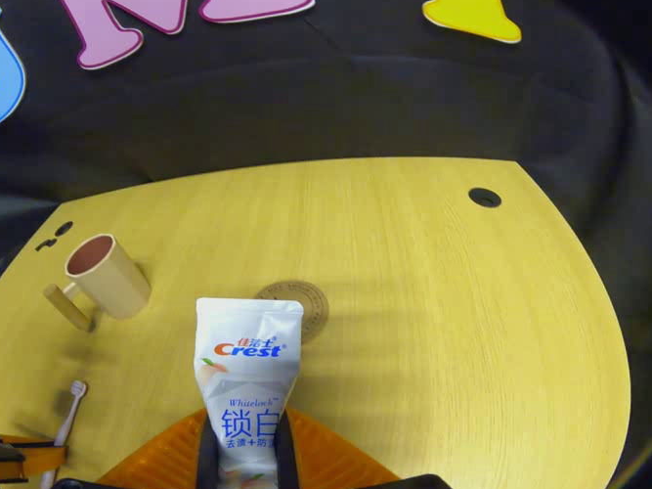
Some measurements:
Question: I want the one farther from the camera, the spot at pixel (216, 137) or the spot at pixel (170, 101). Answer in a sentence.
Answer: That would be the spot at pixel (216, 137).

Question: Quick one: depth of the spot at pixel (258, 229)? Answer in a sentence.
Answer: The camera is 43.7 centimetres from the spot at pixel (258, 229).

Question: How far back is the spot at pixel (405, 96) relative to the spot at pixel (154, 263), as seen by the camera? Tell me briefly.
Answer: About 6.3 centimetres further away.

Question: How far away from the viewer does the spot at pixel (107, 477) sit? Answer in a sentence.
Answer: It's 5.2 centimetres away.

Question: What is the direct line distance between the spot at pixel (216, 137) and the spot at pixel (258, 229)? Tell me briefly.
Answer: ~23.5 centimetres

Question: Estimate the distance between the camera and the spot at pixel (13, 104). Tell me briefly.
Answer: Roughly 30.3 centimetres.

